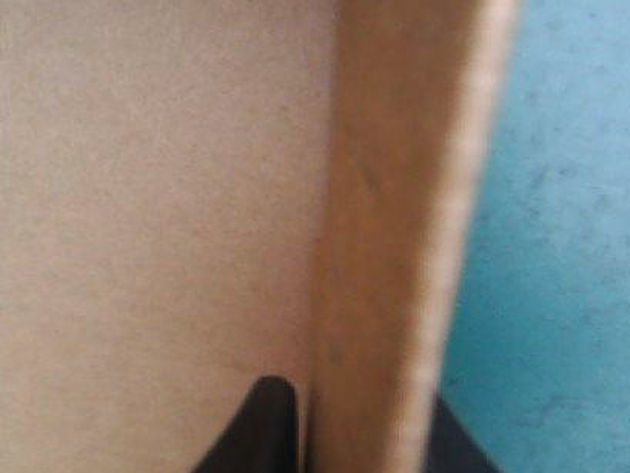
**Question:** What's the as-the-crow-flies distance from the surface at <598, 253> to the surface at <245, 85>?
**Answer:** 3.3 in

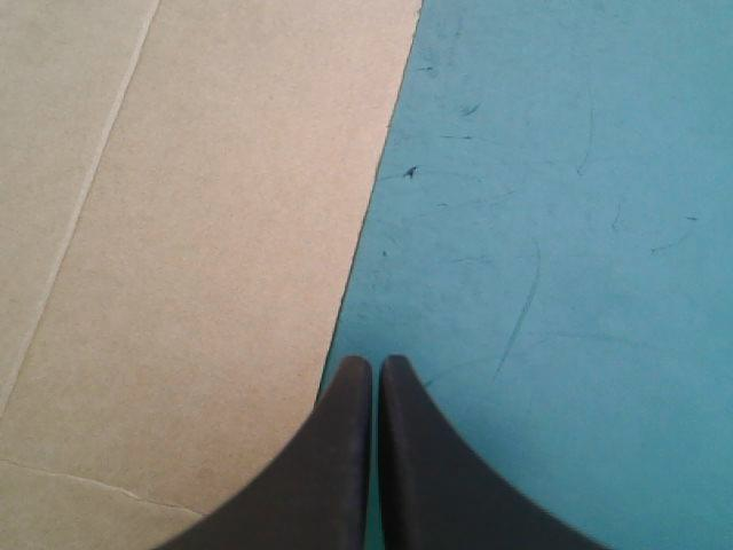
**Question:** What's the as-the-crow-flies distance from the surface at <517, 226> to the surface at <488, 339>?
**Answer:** 1.7 in

